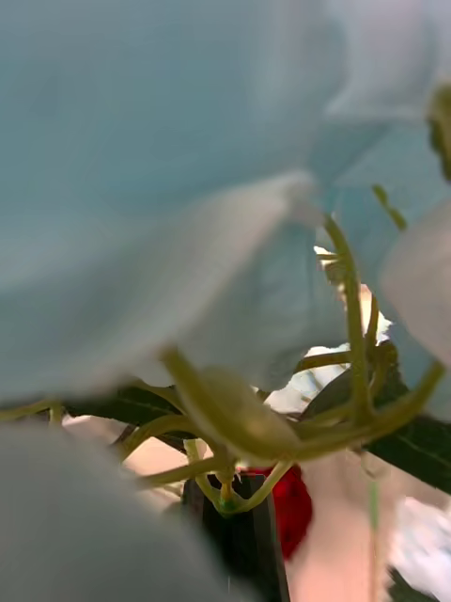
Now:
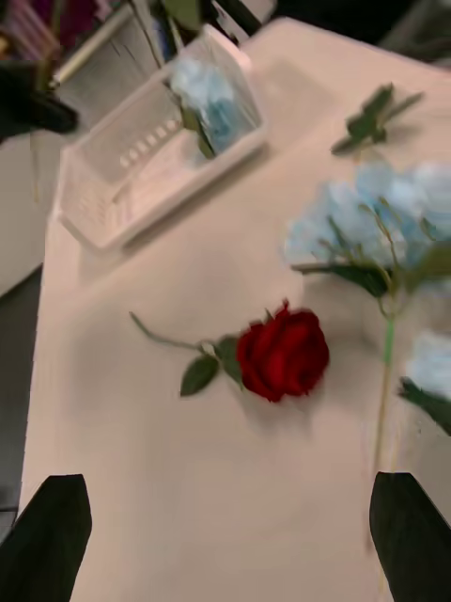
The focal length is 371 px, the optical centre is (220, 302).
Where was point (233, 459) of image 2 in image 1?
out of view
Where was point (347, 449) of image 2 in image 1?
out of view
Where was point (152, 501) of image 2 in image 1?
out of view
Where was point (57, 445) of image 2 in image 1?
out of view
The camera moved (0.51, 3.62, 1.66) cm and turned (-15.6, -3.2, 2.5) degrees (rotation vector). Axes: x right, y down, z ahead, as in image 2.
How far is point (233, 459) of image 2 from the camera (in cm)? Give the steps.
Same point in image 1: out of view, so can't triangulate
Depth ≈ 33.5 cm
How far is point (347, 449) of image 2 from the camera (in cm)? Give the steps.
Same point in image 1: out of view, so can't triangulate
Depth ≈ 28.8 cm
